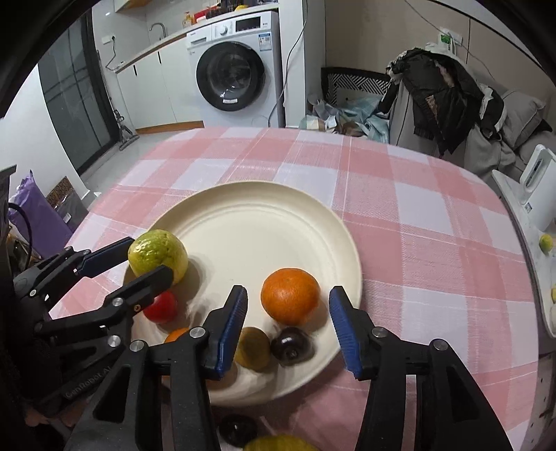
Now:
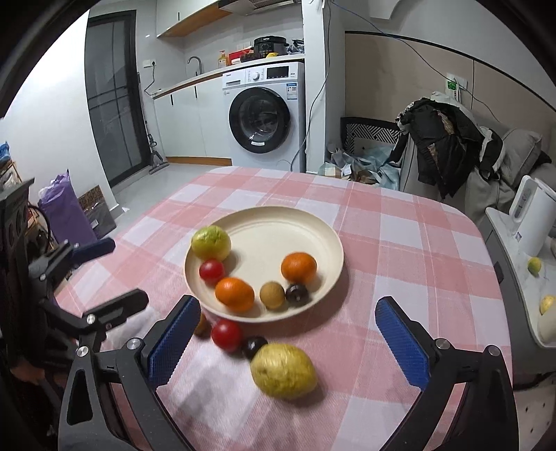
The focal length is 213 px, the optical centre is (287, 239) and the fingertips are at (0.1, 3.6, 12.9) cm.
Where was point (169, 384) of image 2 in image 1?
out of view
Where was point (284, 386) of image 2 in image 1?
out of view
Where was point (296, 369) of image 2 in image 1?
out of view
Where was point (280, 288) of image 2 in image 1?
[264, 340]
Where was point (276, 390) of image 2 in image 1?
out of view
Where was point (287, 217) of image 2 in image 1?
[267, 196]
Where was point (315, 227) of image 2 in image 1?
[309, 212]
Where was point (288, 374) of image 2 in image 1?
out of view
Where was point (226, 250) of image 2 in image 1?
[180, 268]
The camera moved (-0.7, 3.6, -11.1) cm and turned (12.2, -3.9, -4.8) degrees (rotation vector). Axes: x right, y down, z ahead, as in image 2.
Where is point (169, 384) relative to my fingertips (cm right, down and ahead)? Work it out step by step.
Match in image 1: out of view, so can't triangulate
Depth ≈ 15.1 cm
Right of the camera ≈ -11.9 cm
Down from the camera ≈ 14.6 cm
From the fingertips = (right, down, depth) - fingertips = (-11.9, 14.6, 15.1) - (0.1, 3.6, 12.9) = (-12.0, 11.0, 2.2) cm
Would the fingertips close on that exact spot? no
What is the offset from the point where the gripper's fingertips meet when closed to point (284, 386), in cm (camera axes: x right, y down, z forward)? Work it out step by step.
Match in image 1: out of view, so can't triangulate
Depth ≈ 12.8 cm
Right of the camera ≈ -0.2 cm
Down from the camera ≈ 10.7 cm
From the fingertips = (right, down, depth) - fingertips = (-0.2, 10.7, 12.8) - (0.1, 3.6, 12.9) = (-0.3, 7.1, -0.1) cm
Would the fingertips close on that exact spot? no
